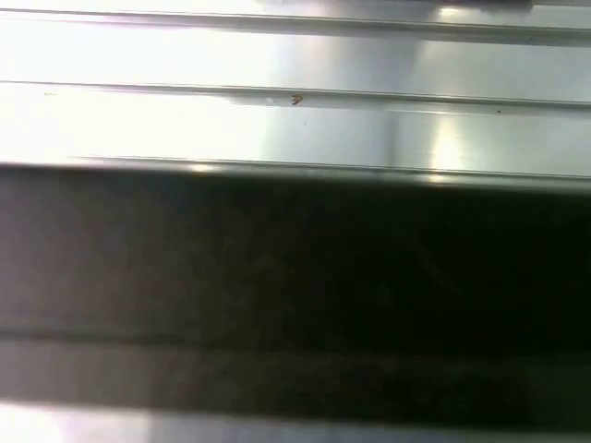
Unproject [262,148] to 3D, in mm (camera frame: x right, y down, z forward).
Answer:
(-18, -43, 202)

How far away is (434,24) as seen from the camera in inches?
7.89

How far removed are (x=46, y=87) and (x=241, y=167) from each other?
0.12 meters

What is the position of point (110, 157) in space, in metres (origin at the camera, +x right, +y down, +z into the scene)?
(-0.103, -0.038, 0.202)

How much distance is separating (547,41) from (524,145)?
58 mm

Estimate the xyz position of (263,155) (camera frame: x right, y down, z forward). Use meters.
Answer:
(-0.018, -0.039, 0.202)

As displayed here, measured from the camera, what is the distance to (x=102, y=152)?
0.20 metres

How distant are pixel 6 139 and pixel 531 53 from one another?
298mm

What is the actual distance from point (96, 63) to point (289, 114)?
0.368 ft

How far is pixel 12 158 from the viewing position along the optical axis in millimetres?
203

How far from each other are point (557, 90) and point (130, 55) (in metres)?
0.24

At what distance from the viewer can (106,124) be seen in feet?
0.67

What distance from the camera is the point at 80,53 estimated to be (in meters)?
0.20

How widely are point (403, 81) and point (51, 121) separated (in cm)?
19.9

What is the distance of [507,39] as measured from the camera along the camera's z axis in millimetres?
200

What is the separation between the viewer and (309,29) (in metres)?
0.20

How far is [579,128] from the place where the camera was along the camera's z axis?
20.1 cm

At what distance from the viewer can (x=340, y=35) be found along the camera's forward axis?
0.20 meters
